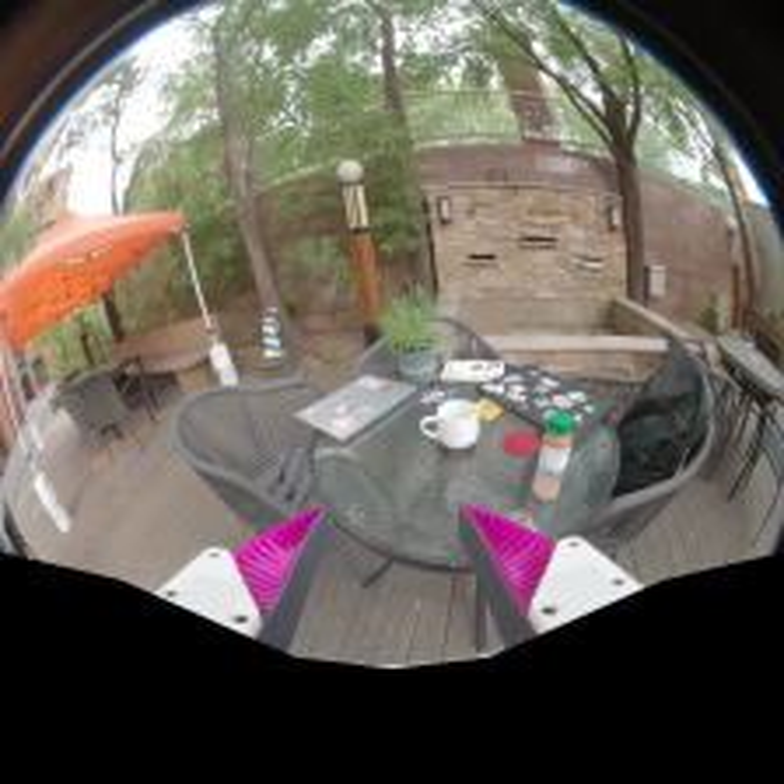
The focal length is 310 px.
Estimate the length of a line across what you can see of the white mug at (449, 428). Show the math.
True span ≈ 10.1 cm
Endpoints: (449, 404), (449, 446)
Apparent span = 446 − 404 = 42 px
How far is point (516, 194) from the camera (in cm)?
282.4
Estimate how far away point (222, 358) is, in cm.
303.8
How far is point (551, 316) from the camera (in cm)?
336.5
